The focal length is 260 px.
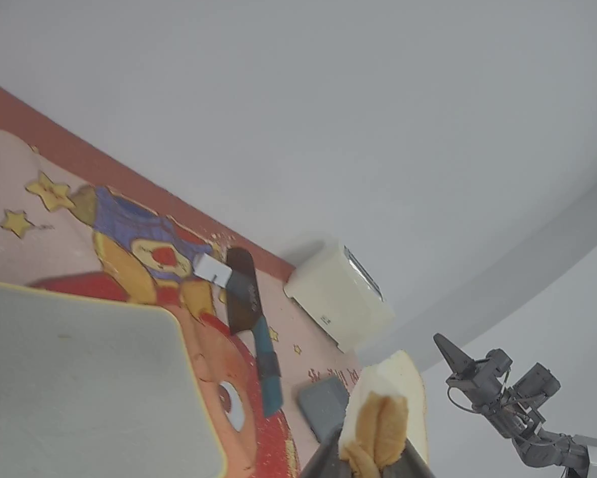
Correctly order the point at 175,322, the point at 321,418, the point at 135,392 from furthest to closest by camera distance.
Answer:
the point at 321,418 > the point at 175,322 > the point at 135,392

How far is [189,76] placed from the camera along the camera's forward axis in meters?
0.372

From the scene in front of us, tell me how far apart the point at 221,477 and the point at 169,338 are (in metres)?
0.154

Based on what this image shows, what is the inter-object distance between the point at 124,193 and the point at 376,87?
458mm

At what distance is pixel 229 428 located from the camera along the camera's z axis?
23.9 centimetres

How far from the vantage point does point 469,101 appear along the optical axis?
1.696ft

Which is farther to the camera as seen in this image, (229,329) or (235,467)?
(229,329)

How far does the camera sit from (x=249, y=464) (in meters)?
0.219

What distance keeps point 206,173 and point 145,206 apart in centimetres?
16.4

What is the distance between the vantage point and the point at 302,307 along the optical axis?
56.7 cm

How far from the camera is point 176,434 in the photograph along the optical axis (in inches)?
7.61

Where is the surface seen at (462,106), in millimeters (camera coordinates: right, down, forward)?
(369, -338, 526)

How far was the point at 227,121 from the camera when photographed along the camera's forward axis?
0.447 meters

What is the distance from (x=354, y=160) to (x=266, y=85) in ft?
0.830

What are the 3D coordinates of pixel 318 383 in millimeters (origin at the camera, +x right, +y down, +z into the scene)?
(27, 249, 411)

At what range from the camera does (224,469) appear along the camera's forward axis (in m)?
0.196

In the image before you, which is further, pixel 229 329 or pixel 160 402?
pixel 229 329
